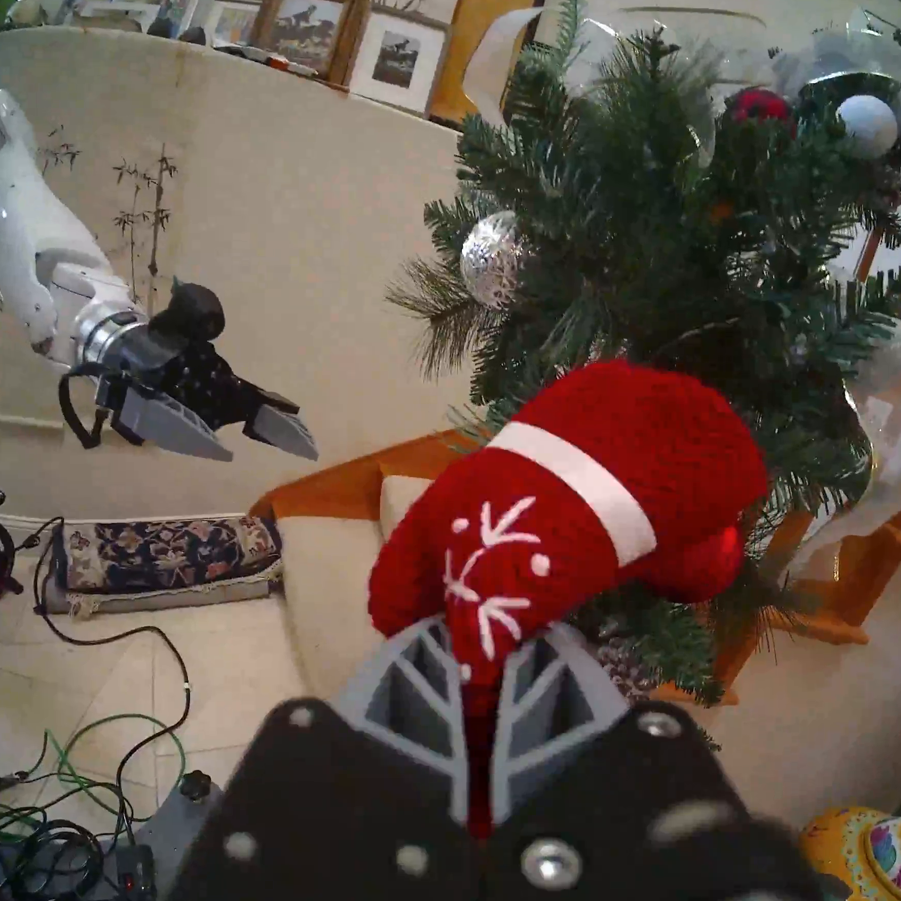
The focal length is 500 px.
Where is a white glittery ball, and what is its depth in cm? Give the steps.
Location: (493, 247)
Opposite edges: (482, 304), (500, 211)
Span in pixels = sqrt((500 - 482)^2 + (304 - 211)^2) = 95 px
Physical span: about 6.9 cm
Distance = focal length * physical span / span in pixels = 500 * 6.9 / 95 = 36.3 cm
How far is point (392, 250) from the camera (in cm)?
152.0
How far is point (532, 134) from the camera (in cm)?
33.1
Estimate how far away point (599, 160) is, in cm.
32.1
